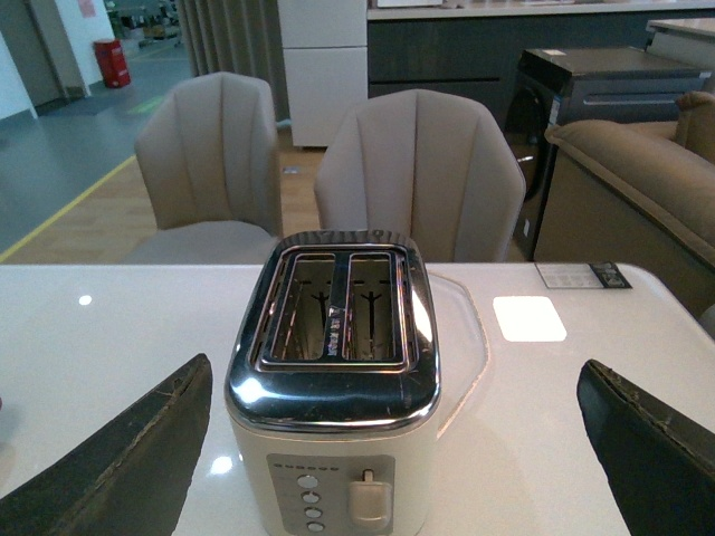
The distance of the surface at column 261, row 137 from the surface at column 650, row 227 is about 1.13 m.
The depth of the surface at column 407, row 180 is 1.10 m.
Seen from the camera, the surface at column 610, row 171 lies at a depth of 1.35 m.
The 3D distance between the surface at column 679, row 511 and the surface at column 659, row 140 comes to 1.59 m.
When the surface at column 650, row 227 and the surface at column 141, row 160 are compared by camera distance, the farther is the surface at column 141, row 160.
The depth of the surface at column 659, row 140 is 1.33 m.
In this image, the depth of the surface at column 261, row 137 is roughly 1.33 m.
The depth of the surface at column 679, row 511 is 0.07 m.
